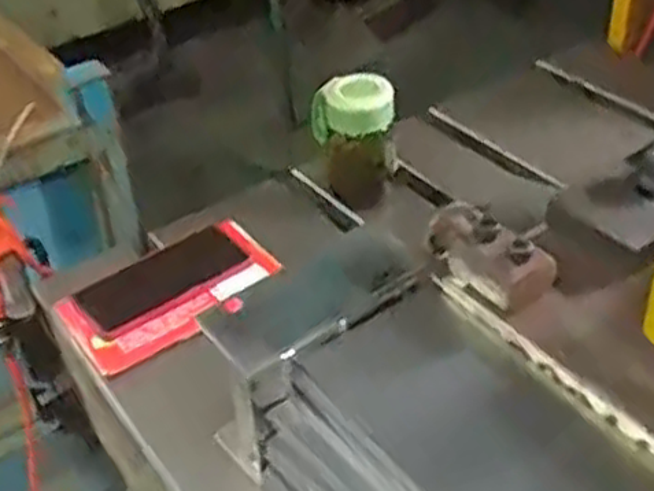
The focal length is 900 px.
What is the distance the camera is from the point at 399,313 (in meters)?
0.65

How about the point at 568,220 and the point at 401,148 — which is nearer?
the point at 568,220

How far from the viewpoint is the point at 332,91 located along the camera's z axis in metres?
0.90

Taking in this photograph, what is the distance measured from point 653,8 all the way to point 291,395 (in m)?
0.97

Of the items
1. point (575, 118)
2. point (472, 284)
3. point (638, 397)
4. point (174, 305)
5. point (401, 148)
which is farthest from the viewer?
point (575, 118)

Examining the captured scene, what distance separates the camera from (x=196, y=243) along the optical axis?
87.8cm

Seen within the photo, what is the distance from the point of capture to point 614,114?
1.06 meters

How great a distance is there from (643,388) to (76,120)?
0.77m

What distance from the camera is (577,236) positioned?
2.235 ft

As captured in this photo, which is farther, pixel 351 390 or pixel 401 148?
pixel 401 148

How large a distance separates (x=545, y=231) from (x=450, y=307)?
0.363 ft

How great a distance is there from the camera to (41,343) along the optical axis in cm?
92.8

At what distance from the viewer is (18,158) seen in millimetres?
1024

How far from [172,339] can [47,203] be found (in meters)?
0.42

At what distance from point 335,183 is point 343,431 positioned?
380 millimetres

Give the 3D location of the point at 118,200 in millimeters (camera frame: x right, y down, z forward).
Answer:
(-274, -59, 1168)

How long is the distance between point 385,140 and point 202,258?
22.2 centimetres

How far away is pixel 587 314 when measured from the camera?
0.61 metres

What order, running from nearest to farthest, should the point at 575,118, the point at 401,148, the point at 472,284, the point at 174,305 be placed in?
1. the point at 472,284
2. the point at 174,305
3. the point at 401,148
4. the point at 575,118

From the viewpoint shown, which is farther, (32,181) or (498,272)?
(32,181)

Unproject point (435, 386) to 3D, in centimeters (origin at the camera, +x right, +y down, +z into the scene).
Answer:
(7.2, 9.4, 60.1)

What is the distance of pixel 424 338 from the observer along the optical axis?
626 millimetres

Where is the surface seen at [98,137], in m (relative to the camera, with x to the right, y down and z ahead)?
(-0.283, -0.133, 1.098)
